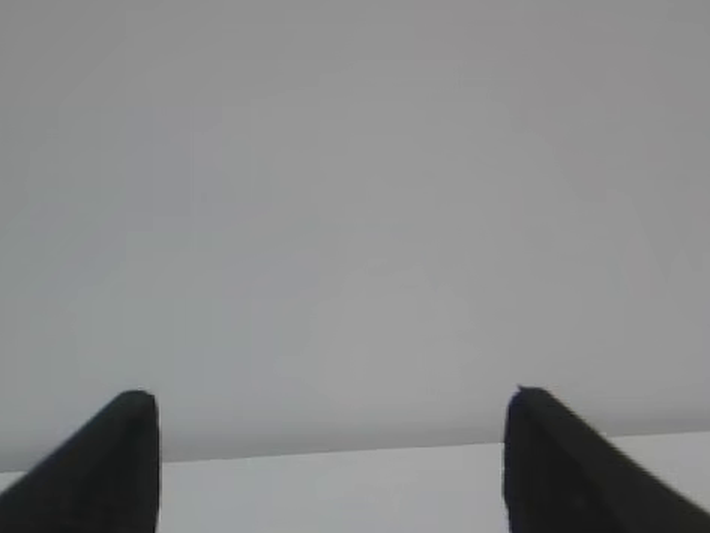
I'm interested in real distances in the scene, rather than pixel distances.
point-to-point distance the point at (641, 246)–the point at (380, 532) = 27 cm
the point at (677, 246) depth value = 54 cm
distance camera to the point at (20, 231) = 48 cm
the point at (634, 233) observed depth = 53 cm
